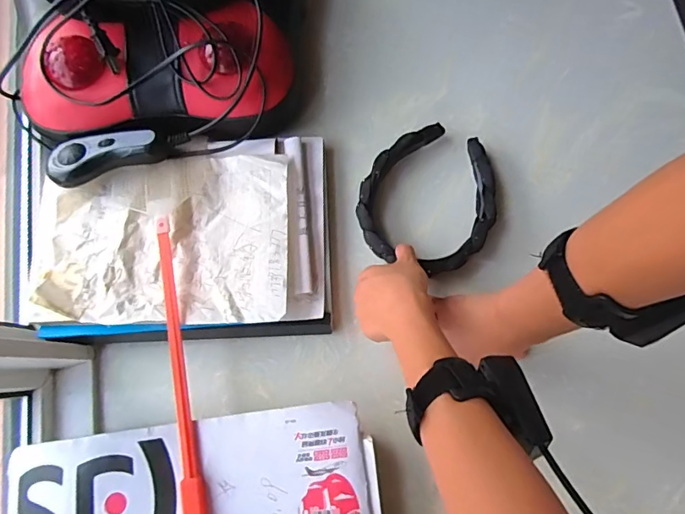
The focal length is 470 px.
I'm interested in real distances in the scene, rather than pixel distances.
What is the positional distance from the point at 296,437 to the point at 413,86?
0.417 meters

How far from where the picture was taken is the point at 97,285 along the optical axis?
485 mm

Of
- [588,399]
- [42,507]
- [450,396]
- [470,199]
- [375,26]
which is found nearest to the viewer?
[450,396]

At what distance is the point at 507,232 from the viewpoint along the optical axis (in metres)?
0.516

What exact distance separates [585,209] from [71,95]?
562mm

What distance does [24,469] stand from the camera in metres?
0.436

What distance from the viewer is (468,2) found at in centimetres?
60.4

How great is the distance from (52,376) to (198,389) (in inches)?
5.99

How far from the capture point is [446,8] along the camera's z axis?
0.603 metres

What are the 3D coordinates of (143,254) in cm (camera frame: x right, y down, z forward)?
(-20.9, -0.3, 49.9)

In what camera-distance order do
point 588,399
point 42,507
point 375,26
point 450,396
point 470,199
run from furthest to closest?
point 375,26, point 470,199, point 588,399, point 42,507, point 450,396

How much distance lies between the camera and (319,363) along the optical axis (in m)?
0.505

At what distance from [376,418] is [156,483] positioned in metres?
0.217

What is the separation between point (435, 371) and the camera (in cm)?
31.3

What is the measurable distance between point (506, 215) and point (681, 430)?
0.888 feet

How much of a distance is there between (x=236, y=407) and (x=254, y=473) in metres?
0.083

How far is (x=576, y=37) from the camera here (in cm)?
57.9

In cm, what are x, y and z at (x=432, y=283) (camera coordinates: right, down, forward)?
(9.5, 2.8, 50.0)

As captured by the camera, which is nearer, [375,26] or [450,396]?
[450,396]

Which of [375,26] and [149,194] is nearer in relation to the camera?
[149,194]

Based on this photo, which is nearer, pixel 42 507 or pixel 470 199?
pixel 42 507

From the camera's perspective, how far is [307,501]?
0.424m

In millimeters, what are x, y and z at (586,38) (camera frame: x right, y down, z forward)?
(297, -266, 578)
